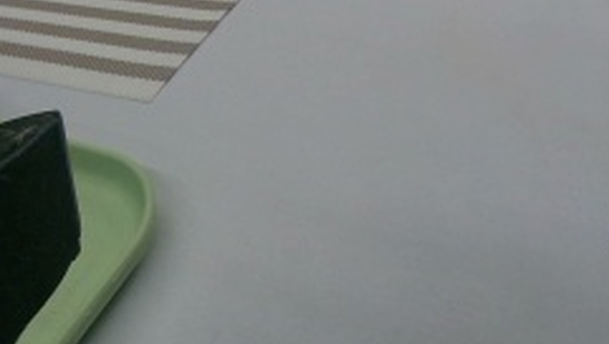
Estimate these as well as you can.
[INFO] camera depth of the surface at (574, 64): 24.6 cm
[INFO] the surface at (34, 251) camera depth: 8.0 cm
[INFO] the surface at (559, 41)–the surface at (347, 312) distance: 17.9 cm
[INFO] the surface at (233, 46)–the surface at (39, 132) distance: 20.4 cm
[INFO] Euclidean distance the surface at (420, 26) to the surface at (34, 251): 23.9 cm
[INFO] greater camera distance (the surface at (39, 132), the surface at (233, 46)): the surface at (233, 46)
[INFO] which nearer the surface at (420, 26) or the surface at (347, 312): the surface at (347, 312)
